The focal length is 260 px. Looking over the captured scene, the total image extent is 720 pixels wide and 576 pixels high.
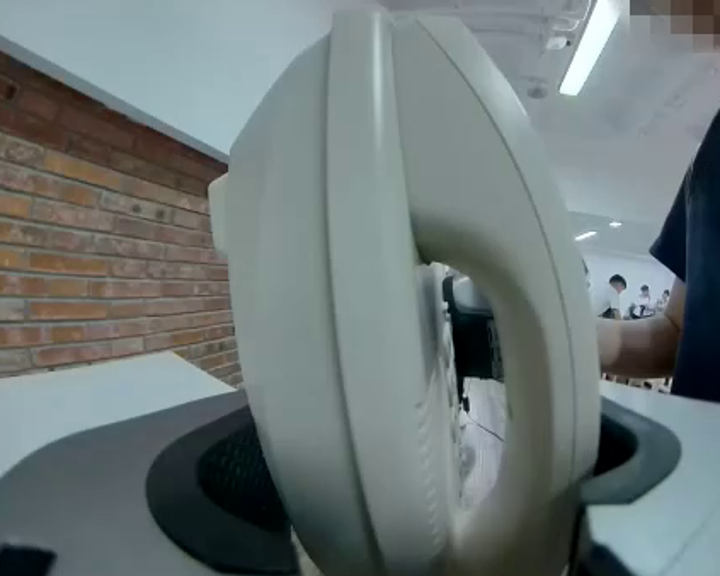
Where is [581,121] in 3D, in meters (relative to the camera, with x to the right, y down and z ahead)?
(2.310, -1.788, 1.753)

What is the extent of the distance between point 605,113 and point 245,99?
3.19 m

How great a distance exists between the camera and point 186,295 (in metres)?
0.90

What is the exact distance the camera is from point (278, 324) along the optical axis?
67mm

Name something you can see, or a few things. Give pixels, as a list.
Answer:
- handset [521,385]

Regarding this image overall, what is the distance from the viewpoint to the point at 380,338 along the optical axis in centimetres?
5.5

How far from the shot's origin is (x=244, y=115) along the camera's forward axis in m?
0.77

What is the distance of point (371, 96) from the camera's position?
5.1cm

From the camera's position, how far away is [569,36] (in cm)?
83.4

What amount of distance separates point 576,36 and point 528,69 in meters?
0.56

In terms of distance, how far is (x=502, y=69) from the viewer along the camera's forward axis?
1.46 m

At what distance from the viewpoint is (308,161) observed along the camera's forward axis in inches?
2.35

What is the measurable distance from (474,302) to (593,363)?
0.11 metres

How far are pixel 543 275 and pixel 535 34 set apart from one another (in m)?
2.18

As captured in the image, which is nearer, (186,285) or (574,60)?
(186,285)

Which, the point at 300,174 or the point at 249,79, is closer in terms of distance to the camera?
the point at 300,174

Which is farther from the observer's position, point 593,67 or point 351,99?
point 593,67

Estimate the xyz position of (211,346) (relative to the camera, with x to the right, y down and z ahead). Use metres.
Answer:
(-0.607, 0.244, 1.031)
